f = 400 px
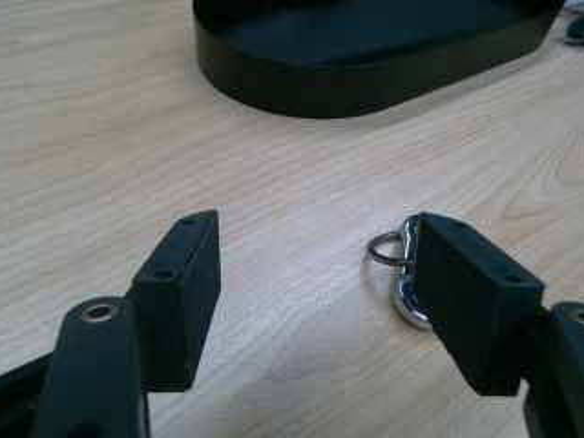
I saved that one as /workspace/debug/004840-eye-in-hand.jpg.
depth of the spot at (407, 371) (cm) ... 13.3
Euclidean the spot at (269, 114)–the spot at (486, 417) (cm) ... 17.3
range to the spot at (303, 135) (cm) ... 21.3
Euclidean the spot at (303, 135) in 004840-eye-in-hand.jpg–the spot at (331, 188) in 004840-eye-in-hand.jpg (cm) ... 4.2
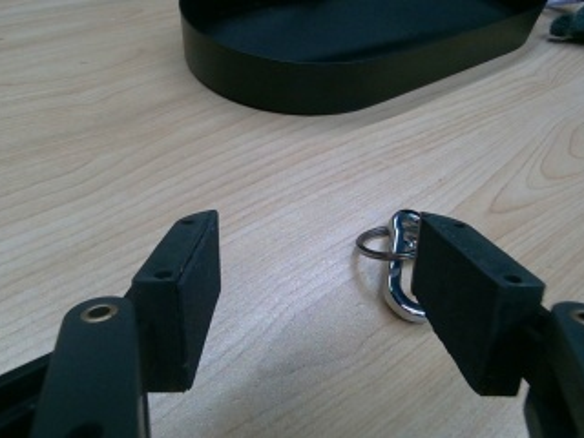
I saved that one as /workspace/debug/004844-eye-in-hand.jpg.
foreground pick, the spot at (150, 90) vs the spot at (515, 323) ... spot at (515, 323)
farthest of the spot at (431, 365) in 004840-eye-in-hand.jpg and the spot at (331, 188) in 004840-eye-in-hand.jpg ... spot at (331, 188) in 004840-eye-in-hand.jpg
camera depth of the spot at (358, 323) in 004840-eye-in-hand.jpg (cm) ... 14.3
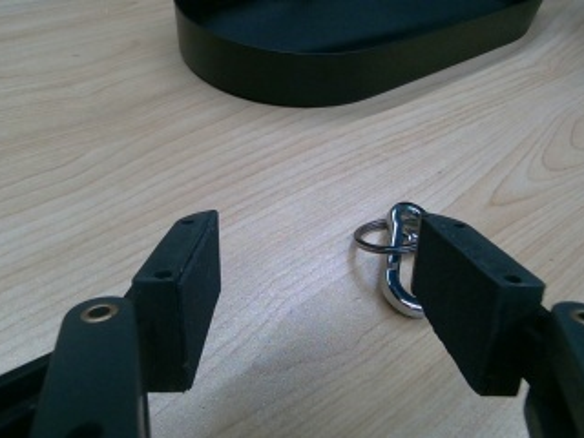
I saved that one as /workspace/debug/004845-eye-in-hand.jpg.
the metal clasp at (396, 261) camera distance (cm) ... 14.7
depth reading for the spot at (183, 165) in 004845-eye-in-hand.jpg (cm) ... 18.3
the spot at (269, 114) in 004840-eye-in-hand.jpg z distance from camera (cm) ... 22.4
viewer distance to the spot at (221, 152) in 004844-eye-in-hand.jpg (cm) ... 19.8
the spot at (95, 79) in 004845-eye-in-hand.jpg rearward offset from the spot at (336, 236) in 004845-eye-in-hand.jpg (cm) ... 6.2
